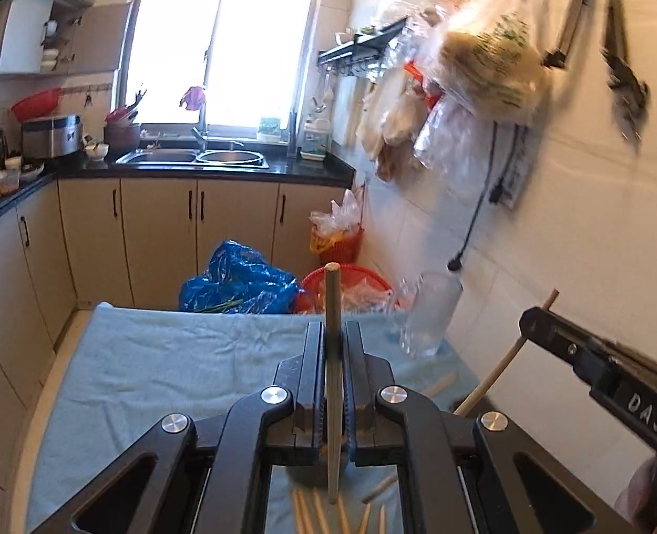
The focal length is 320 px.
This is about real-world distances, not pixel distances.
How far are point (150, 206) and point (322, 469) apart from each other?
133.2 centimetres

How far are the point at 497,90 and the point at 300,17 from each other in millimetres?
1671

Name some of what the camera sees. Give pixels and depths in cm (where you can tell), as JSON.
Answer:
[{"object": "wall tiles", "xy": [652, 192]}, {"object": "window", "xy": [226, 50]}, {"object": "hanging bags", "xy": [484, 71], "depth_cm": 44.4}]

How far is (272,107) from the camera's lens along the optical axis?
176.8 centimetres

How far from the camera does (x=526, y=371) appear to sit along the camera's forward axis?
557mm

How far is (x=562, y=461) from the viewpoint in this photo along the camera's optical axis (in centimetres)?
42.5

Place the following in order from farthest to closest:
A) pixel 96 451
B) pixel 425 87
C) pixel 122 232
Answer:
pixel 122 232, pixel 425 87, pixel 96 451

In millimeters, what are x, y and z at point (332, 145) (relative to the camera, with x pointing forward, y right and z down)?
(1702, 23, -667)

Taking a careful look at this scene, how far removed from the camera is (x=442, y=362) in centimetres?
57.7

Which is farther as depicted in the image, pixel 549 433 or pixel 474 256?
pixel 474 256

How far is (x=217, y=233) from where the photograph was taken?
1417 mm

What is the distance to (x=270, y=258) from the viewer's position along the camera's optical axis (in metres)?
1.551

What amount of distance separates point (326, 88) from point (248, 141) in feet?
1.786

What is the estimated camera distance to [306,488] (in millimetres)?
326

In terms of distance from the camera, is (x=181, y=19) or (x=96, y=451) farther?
(x=181, y=19)

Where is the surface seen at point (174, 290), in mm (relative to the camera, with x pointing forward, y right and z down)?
(1487, -769, 127)

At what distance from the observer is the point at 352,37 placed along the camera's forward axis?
1.136 meters

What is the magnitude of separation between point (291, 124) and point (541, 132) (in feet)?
4.988
